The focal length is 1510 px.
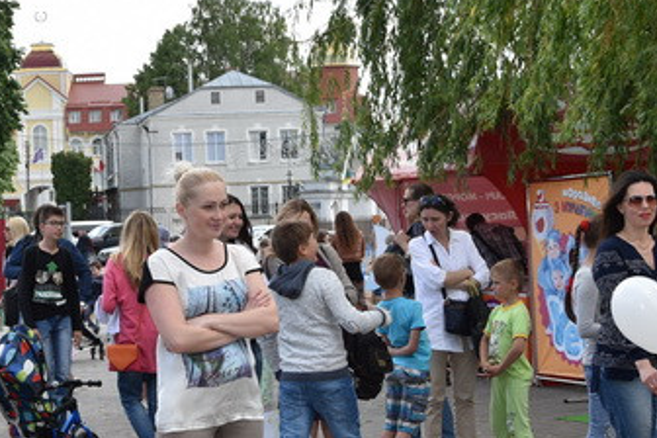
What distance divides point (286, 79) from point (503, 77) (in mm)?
5676

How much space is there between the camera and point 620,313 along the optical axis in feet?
22.0

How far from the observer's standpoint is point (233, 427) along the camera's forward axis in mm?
5763

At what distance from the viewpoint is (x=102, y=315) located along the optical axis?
10.4 metres

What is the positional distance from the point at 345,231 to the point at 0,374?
8.48 ft

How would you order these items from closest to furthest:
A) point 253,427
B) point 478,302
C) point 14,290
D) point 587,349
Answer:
point 253,427, point 587,349, point 478,302, point 14,290

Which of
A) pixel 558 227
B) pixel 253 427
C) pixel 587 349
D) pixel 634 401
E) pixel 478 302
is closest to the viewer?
pixel 253 427

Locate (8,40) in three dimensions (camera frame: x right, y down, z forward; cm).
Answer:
(-1135, -635, 5328)

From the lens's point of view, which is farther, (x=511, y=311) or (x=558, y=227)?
(x=558, y=227)

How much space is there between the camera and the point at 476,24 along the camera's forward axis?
11.1 meters

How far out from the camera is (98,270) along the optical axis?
27181 millimetres

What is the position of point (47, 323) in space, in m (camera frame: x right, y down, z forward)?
(-2.21, 0.82, 11.83)

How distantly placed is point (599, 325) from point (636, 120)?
4151mm

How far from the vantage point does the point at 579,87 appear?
33.3 ft

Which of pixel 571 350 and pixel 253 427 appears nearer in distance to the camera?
pixel 253 427

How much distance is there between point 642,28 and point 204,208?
15.2 ft

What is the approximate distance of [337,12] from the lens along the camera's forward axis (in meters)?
16.7

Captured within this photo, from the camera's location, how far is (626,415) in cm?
698

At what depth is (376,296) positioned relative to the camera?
15141 mm

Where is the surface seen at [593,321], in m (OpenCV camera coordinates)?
(1.36, 0.53, 7.89)

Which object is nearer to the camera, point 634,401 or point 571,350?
point 634,401

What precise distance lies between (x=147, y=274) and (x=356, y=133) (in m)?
10.9

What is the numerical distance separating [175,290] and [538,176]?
9.93 meters
